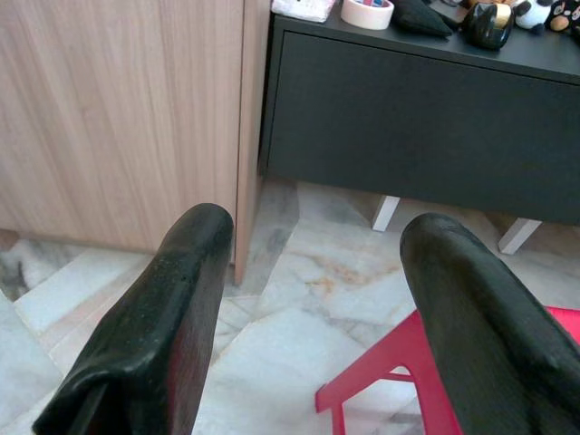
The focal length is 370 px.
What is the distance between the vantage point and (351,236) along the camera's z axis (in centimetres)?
106.7

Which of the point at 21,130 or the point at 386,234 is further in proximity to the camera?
the point at 386,234

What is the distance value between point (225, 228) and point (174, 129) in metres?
0.53

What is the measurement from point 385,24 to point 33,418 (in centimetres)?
93.8

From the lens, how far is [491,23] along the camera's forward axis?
2.147 feet

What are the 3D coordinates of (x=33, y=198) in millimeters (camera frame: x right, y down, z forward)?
(-513, -34, 724)

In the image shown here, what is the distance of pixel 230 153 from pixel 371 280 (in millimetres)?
543

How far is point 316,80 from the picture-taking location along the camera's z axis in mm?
685

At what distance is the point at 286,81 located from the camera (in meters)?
0.69

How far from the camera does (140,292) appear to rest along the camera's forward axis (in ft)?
0.21

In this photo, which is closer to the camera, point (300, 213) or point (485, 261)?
point (485, 261)

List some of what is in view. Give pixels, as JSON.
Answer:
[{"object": "black TV console", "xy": [427, 136]}]

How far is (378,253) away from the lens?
103.7cm

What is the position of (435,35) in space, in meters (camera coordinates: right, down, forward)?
(0.265, -0.336, 0.683)

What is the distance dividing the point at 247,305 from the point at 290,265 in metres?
0.16

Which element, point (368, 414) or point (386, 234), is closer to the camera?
point (368, 414)

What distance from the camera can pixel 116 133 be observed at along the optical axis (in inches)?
23.61

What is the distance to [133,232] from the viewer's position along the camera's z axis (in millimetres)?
777
